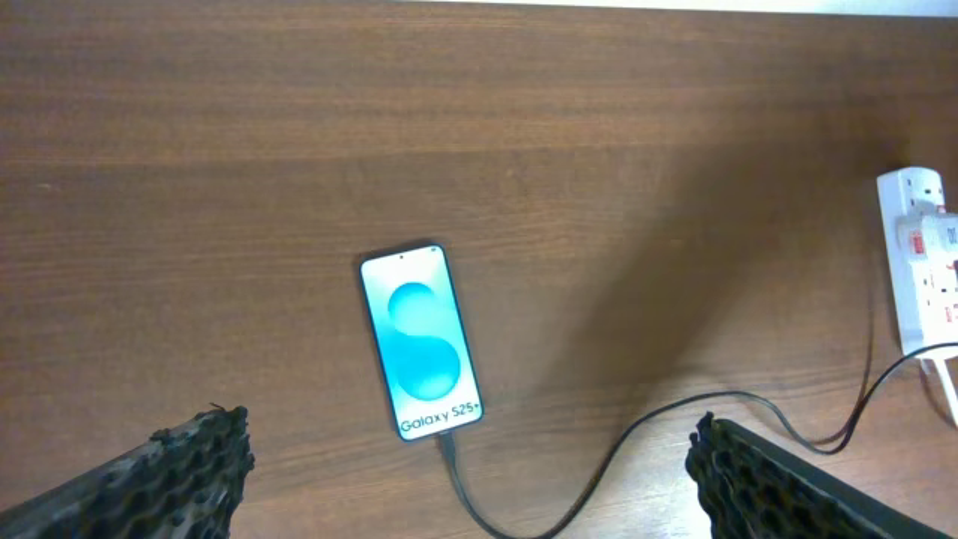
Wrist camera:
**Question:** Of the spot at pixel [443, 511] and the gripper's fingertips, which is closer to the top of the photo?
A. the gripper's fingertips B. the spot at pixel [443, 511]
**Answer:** A

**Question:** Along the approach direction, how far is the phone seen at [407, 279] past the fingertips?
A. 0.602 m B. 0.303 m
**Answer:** B

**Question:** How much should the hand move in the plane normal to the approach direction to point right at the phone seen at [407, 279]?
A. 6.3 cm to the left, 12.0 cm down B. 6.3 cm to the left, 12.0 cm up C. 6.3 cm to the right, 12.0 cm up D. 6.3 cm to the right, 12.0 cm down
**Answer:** A

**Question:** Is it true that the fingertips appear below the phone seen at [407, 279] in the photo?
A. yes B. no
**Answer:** A

